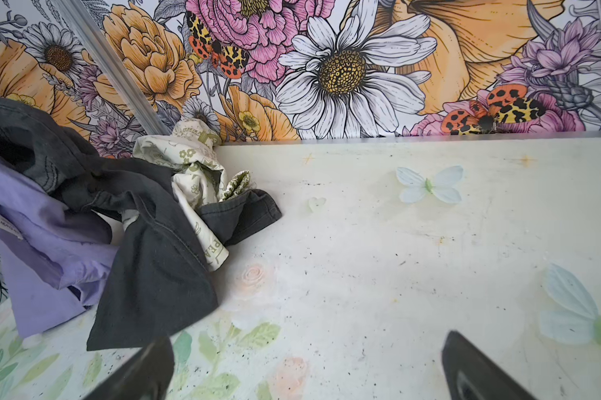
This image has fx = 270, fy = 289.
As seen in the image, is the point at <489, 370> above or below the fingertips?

Below

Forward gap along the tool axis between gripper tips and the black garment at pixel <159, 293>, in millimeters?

Approx. 218 mm

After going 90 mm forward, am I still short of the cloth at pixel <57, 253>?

Yes

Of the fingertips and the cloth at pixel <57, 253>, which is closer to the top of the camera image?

The cloth at pixel <57, 253>

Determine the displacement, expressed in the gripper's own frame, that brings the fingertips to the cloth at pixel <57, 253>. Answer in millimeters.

334 mm left / 146 mm down / 235 mm forward

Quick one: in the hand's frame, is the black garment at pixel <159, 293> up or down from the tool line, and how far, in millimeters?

199 mm down

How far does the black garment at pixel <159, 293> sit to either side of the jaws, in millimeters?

201 mm left

